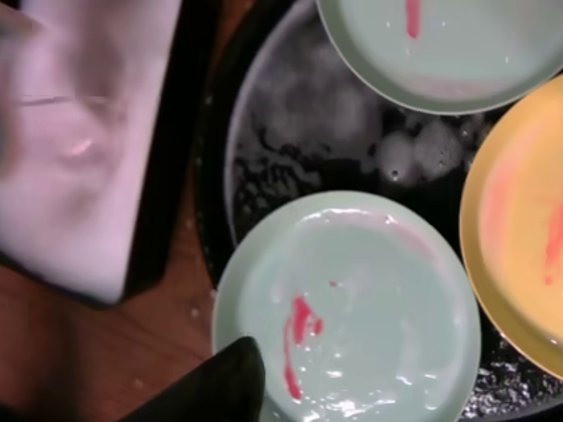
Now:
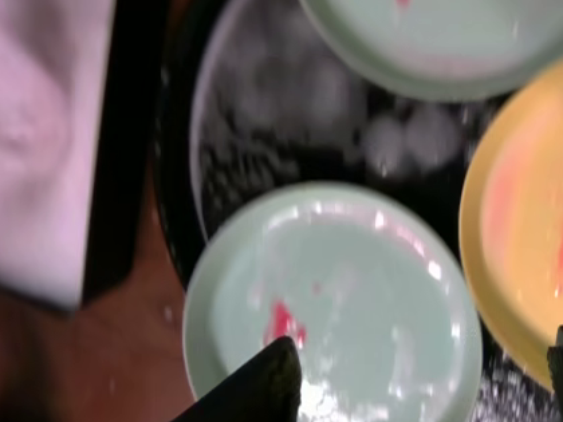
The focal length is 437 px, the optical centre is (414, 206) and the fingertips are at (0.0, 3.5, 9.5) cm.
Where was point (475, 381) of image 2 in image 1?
[474, 367]
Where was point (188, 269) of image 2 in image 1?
[218, 270]
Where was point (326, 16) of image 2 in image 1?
[348, 48]
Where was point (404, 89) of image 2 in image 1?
[414, 107]
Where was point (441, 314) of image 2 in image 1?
[445, 306]
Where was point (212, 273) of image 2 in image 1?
[241, 272]
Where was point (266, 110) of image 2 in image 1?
[293, 128]
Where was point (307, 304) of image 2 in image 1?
[325, 299]
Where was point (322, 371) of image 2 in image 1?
[336, 361]
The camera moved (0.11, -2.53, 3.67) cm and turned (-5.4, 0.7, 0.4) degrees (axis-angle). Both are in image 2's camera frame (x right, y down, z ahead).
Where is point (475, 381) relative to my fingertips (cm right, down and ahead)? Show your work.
Match in image 1: (474, 367)
Lens distortion: small
Corrected for the turn = (474, 367) rotated by (5.4, -0.7, -0.4) degrees = (468, 321)
Disparity in y = 321 − 381 = -60 px
Pixels from centre = 321 − 206 = 115 px
Depth = (focal length × move down − pixels from centre × move ahead) / disparity = (437 × (-2.53) − 115 × 3.67) / (-60) = (-1105.61 − 422.05) / (-60) = -1527.66 / (-60) = 25.5 cm
Right of the camera = (x − centre x) × depth / focal length = (475 − 414) × 25.5 / 437 = 3.6 cm
Down from the camera = (y − centre y) × depth / focal length = (381 − 206) × 25.5 / 437 = 10.2 cm
From the fingertips = (right, down, depth) − fingertips = (3.6, 10.2, 25.5) − (0.0, 3.5, 9.5) = (3.6, 6.7, 16.0) cm
Between the fingers? no
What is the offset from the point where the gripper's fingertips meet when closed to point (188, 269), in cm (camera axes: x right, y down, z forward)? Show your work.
Match in image 1: (218, 270)
Lens distortion: small
Corrected for the turn = (218, 270) rotated by (5.4, -0.7, -0.4) degrees = (214, 230)
Disparity in y = 230 − 269 = -39 px
Pixels from centre = 230 − 206 = 24 px
Depth = (focal length × move down − pixels from centre × move ahead) / disparity = (437 × (-2.53) − 24 × 3.67) / (-39) = (-1105.61 − 88.08) / (-39) = -1193.69 / (-39) = 30.6 cm
Right of the camera ≈ -16.0 cm
Down from the camera ≈ 4.5 cm
From the fingertips = (right, down, depth) − fingertips = (-16.0, 4.5, 30.6) − (0.0, 3.5, 9.5) = (-16.0, 1.0, 21.1) cm
Between the fingers? no
